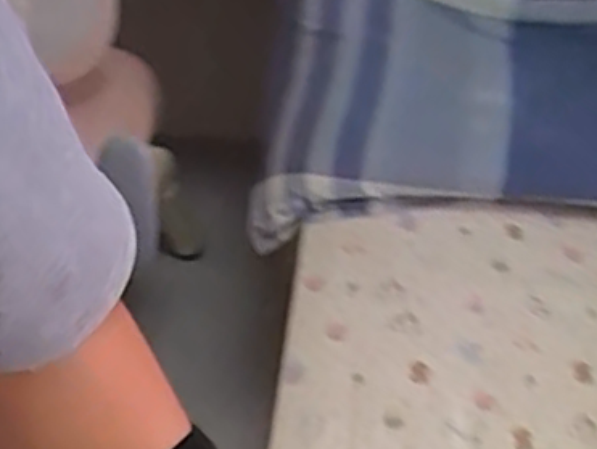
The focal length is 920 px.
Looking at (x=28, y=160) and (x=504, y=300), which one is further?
(x=504, y=300)

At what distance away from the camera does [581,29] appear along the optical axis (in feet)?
4.02

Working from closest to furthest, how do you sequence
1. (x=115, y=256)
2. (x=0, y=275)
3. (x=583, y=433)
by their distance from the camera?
(x=0, y=275) → (x=115, y=256) → (x=583, y=433)

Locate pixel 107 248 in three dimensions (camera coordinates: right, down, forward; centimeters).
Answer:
(-8.0, 1.0, 40.0)

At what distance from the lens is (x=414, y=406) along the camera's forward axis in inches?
35.91

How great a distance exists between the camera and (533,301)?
1.02 meters

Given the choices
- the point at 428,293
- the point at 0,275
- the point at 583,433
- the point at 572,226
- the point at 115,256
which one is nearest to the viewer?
the point at 0,275

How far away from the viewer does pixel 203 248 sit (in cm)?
180.5

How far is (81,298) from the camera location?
388 millimetres

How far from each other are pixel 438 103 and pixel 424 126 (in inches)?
1.79

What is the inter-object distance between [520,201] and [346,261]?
0.25 m

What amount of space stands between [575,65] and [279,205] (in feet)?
1.38

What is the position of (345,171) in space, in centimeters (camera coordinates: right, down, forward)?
(5.6, -6.3, 111.2)

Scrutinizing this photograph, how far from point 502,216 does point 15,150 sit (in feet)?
2.94

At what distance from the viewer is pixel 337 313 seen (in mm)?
1026

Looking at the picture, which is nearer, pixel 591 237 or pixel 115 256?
pixel 115 256

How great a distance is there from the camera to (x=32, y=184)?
0.32 metres

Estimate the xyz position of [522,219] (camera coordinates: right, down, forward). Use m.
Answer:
(0.278, -0.006, 1.132)

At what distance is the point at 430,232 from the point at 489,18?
376 mm

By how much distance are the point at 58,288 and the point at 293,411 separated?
1.934 feet

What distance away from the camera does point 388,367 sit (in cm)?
95.3

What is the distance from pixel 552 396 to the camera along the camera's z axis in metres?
0.93

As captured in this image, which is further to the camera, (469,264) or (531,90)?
(531,90)
